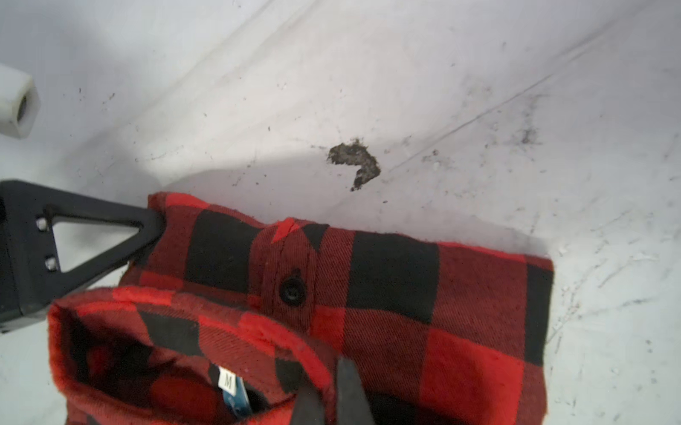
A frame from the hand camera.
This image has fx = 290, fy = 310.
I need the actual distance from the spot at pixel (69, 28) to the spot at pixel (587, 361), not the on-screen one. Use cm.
40.4 centimeters or so.

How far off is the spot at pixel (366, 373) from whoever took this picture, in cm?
About 12.4 centimeters.

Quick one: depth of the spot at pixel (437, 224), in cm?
16.0 centimeters.

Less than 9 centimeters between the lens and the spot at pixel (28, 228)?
No

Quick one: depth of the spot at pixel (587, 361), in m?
I'd estimate 0.146 meters.

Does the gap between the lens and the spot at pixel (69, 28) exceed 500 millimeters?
No

